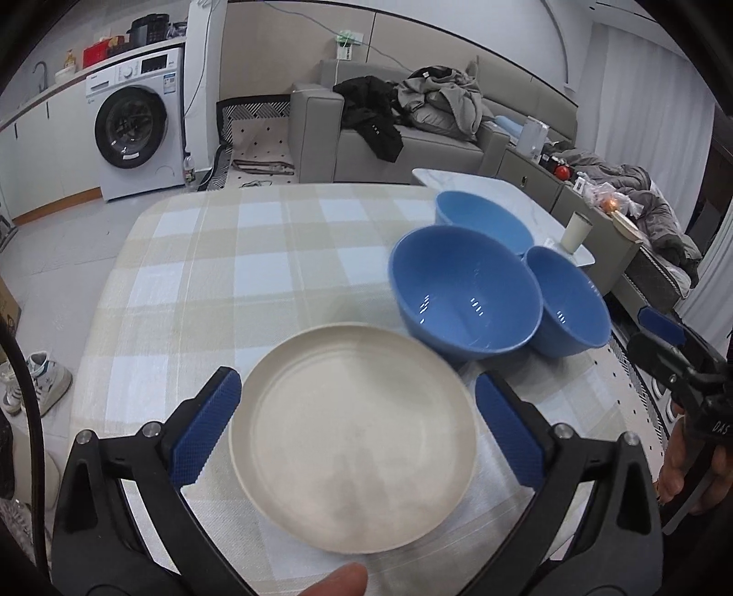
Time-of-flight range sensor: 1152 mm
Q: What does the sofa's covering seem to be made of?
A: Leather or imitation leather
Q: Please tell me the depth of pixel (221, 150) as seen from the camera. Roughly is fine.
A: 230 cm.
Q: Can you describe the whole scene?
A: A gripper with blue pads is held over a table with a pale checked cloth, where a plate and some bowls are set out. Behind it is a living space with a sofa piled with clothes, a washing machine under a counter, and a bed by white curtains. A person's hand on the right holds another gripper.
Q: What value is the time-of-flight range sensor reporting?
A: The time-of-flight range sensor is reporting 1152 mm.
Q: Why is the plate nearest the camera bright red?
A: The plate isn't red; it is a cream or beige colour.
